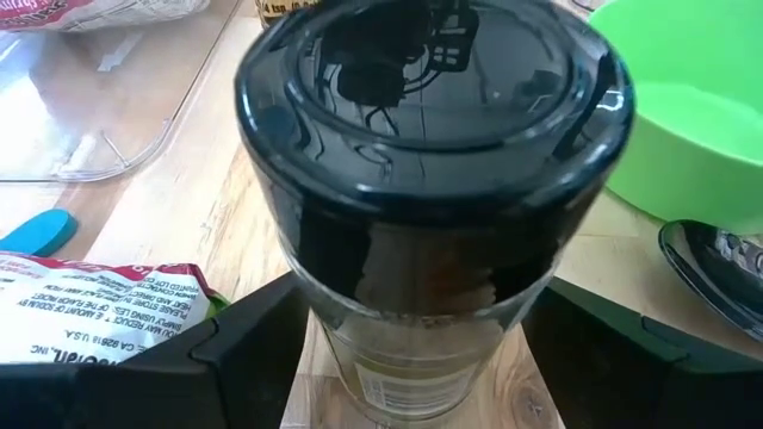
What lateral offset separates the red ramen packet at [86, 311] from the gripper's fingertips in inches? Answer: Left 3.4 in.
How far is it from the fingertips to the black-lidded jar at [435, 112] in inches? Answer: 2.7 in.
